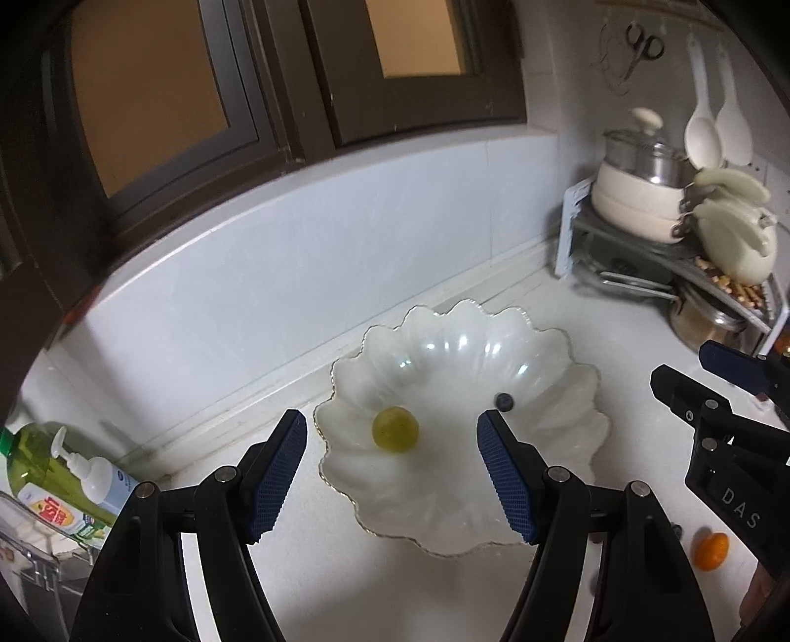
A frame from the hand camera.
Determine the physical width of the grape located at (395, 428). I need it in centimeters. 5 cm
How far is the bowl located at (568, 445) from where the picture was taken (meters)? 0.25 m
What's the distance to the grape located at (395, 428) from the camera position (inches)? 11 in
